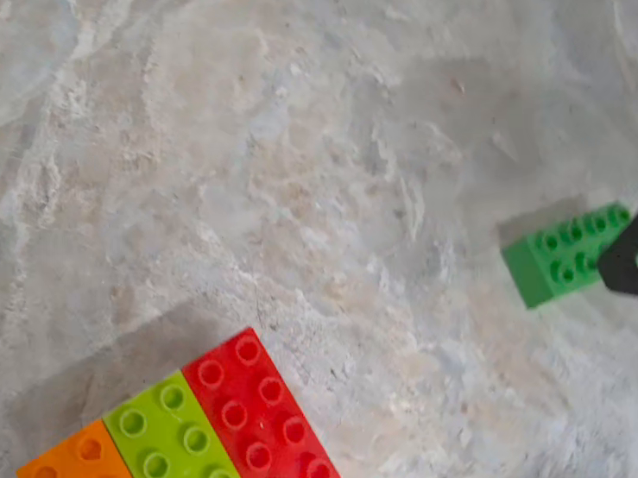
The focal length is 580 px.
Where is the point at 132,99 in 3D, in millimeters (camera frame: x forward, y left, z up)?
(272, 90, 60)

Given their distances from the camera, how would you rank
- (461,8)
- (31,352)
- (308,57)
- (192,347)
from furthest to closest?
(461,8) > (308,57) > (192,347) > (31,352)

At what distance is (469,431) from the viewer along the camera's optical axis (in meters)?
0.262

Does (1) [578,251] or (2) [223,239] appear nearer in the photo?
(2) [223,239]

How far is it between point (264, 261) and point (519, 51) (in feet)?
0.655

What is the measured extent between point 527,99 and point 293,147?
142mm

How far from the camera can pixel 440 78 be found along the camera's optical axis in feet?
1.104

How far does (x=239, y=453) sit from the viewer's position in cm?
19.2

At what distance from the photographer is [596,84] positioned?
371 millimetres

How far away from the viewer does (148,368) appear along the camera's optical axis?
0.227 m

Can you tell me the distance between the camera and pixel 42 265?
9.00 inches

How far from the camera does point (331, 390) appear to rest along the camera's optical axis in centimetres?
24.9

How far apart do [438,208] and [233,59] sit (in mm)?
124

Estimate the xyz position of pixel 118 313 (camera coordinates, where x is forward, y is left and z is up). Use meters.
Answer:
(0.232, 0.085, -0.030)

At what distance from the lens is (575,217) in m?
0.327

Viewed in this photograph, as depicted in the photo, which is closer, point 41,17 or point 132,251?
point 132,251

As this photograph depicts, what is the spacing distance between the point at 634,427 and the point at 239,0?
27.7 cm

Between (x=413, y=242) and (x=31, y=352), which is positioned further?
(x=413, y=242)

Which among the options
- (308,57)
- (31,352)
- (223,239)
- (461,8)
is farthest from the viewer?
(461,8)

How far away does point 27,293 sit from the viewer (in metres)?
0.222

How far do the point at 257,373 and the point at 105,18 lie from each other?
18.6cm

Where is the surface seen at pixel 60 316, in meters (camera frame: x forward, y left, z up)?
(0.223, 0.107, -0.030)
